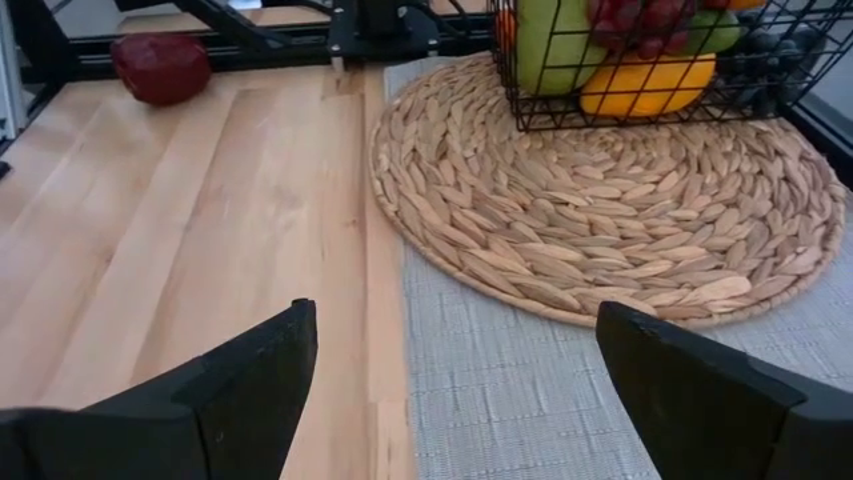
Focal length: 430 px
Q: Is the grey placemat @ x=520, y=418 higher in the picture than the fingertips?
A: no
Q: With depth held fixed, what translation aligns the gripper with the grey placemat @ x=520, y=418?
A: 2 inches right / 4 inches down
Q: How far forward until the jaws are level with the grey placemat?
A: about 3 inches
